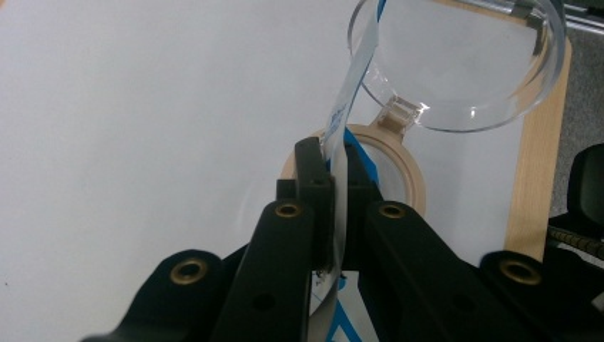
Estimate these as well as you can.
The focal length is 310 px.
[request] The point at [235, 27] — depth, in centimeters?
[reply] I'd say 29.4 centimeters.
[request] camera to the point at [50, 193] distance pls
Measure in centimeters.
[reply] I'd estimate 25.7 centimeters.
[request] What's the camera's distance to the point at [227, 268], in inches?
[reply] Estimated at 2.6 inches.
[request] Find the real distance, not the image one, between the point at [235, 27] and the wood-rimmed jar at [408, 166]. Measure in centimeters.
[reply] Best guess: 22.0 centimeters.
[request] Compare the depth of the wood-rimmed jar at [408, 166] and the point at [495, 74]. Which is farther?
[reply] Probably the point at [495, 74].
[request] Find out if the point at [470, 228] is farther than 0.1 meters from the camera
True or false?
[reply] true
